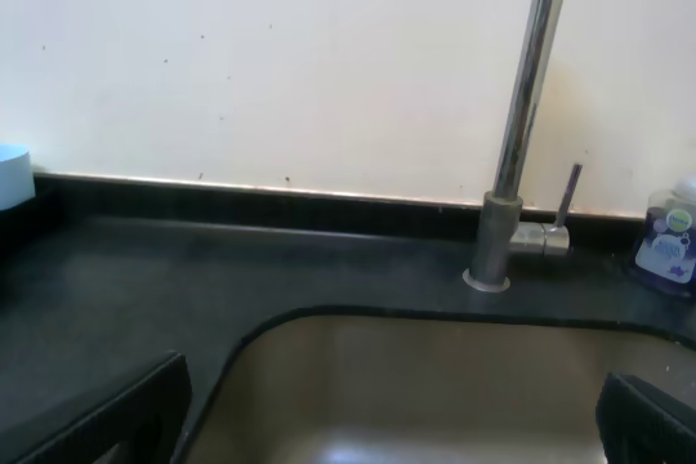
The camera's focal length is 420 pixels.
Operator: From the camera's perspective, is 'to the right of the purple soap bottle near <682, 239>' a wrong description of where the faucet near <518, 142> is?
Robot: yes
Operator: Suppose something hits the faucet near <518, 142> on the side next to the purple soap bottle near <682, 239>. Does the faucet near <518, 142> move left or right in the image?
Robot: left
